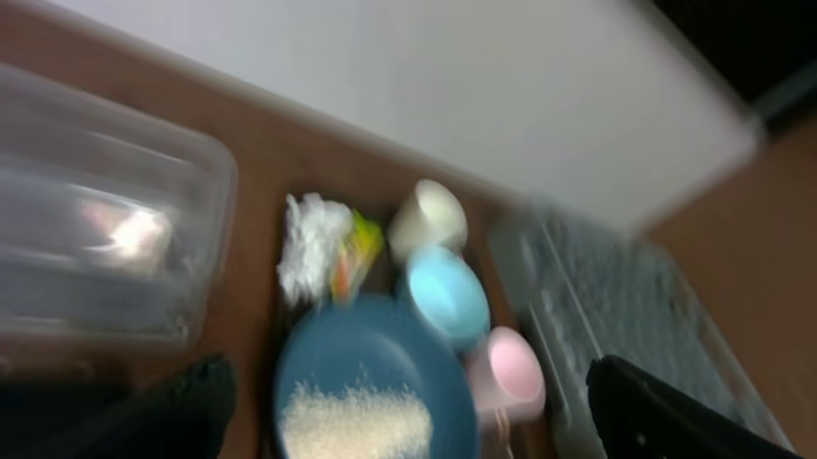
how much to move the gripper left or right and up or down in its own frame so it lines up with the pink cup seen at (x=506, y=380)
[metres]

right by 0.097, then down by 0.249

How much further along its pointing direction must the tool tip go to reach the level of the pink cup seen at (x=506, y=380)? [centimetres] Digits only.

24.0

